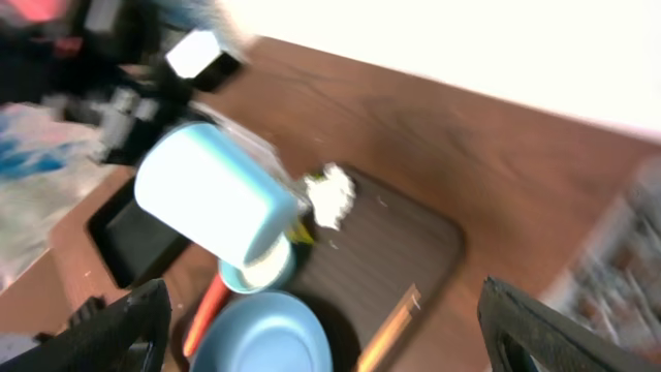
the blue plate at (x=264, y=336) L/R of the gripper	left
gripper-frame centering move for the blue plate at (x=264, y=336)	left by 9.1 cm, then down by 32.6 cm
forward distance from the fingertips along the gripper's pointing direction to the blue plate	27.3 cm
